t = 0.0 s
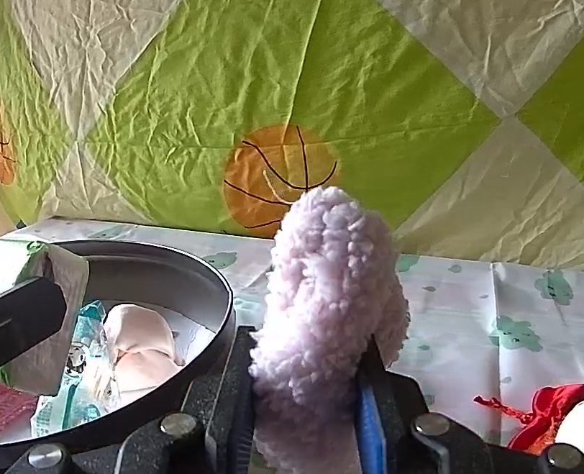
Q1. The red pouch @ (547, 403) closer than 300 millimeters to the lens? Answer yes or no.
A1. Yes.

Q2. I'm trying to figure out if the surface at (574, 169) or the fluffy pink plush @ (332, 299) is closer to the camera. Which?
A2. The fluffy pink plush @ (332, 299).

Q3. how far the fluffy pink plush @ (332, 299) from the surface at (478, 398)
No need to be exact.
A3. 212 millimeters.

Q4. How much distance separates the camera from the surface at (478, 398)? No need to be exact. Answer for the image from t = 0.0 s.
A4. 252 millimeters.

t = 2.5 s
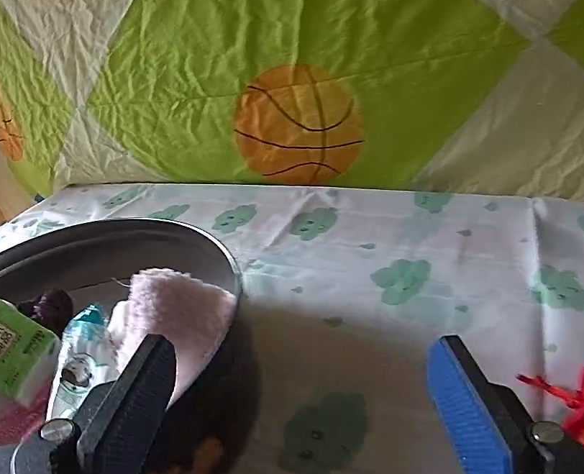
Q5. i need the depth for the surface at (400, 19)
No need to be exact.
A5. 358 millimeters.

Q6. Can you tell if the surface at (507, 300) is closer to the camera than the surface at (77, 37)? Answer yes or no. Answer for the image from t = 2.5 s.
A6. Yes.

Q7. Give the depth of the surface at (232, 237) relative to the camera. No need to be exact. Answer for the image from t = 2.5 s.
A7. 437 millimeters.

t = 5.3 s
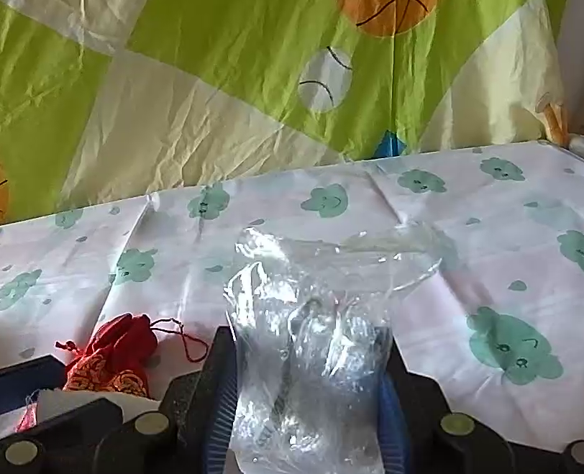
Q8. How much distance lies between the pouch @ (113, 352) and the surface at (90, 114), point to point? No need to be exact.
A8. 309 millimeters.

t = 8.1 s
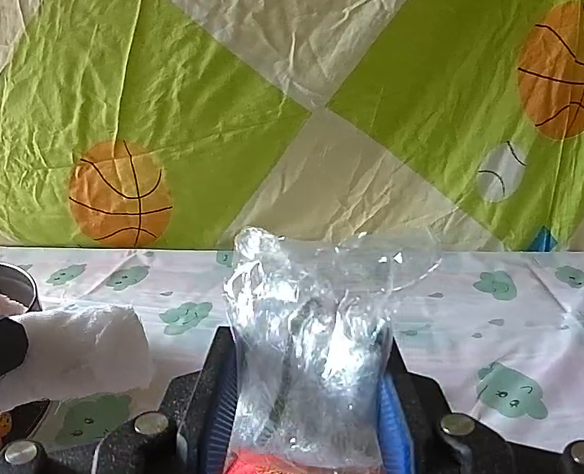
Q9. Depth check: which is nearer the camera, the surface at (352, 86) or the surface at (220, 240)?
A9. The surface at (352, 86).

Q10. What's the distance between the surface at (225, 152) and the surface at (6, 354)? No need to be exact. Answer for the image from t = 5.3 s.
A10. 311 millimeters.

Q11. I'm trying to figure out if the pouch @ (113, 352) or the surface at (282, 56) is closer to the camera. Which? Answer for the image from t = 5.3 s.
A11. The pouch @ (113, 352).

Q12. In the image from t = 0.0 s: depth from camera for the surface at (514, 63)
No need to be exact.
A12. 377 millimeters.

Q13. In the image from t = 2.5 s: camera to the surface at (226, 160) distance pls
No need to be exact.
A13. 518 millimeters.

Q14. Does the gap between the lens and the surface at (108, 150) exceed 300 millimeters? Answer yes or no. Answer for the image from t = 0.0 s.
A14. Yes.

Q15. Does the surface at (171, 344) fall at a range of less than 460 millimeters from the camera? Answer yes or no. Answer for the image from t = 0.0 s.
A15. Yes.

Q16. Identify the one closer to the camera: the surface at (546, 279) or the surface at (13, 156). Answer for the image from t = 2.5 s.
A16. The surface at (546, 279).

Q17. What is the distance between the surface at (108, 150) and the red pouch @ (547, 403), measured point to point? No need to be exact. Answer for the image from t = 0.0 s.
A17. 584 millimeters.

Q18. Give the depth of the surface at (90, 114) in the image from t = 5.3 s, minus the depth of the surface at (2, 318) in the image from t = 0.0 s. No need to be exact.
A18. 324 millimeters.

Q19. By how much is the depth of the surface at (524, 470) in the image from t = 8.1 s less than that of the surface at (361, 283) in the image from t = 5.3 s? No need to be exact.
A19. 38 millimeters.

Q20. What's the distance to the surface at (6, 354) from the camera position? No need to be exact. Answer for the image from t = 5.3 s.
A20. 264 millimeters.

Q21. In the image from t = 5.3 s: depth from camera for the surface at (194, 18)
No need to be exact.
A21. 398 millimeters.

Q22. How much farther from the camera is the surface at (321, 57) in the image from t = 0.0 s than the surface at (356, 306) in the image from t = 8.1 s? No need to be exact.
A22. 335 millimeters.

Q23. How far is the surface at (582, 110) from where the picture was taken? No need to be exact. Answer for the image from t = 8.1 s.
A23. 414 millimeters.

